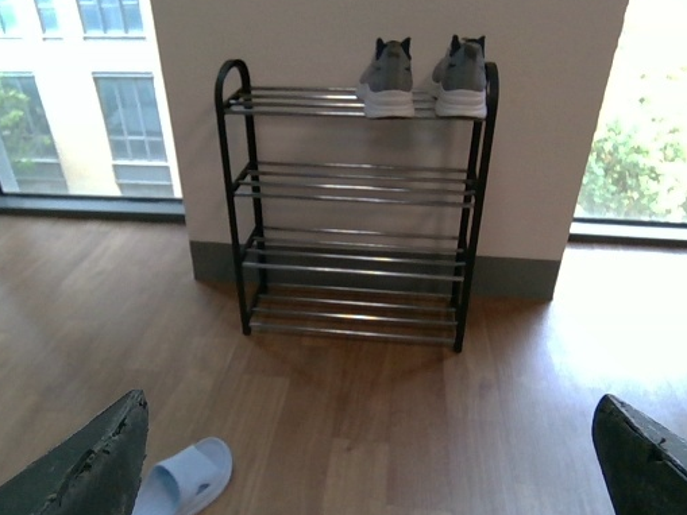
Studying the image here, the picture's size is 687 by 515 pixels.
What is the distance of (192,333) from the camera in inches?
45.67

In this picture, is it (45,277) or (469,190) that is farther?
(45,277)

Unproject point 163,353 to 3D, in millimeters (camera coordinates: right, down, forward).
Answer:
(-374, 201, 1098)

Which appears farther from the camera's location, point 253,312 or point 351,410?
point 253,312

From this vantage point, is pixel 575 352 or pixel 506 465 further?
pixel 575 352

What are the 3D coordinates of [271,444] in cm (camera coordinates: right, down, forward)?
(-12.3, 32.1, 90.0)

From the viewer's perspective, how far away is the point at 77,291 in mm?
1301

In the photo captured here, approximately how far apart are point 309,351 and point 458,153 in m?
0.538

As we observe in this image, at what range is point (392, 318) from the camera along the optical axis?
120.8 centimetres

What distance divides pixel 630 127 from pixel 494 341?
73.1 centimetres

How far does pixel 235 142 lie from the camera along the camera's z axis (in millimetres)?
1203

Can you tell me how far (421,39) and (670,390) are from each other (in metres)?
0.832

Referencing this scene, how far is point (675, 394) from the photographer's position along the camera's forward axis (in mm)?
1039

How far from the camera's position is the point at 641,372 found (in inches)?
42.87

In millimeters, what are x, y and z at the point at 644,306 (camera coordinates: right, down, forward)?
(717, 119, 1291)

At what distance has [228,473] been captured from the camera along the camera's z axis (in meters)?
0.843

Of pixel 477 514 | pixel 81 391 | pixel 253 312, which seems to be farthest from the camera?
pixel 253 312

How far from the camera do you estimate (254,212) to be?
1.291 m

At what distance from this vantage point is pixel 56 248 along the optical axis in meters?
1.491

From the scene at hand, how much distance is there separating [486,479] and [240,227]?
31.15 inches

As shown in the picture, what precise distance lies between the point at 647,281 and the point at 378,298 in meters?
0.695

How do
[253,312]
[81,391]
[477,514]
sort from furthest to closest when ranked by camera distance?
[253,312], [81,391], [477,514]

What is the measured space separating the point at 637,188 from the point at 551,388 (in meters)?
0.781
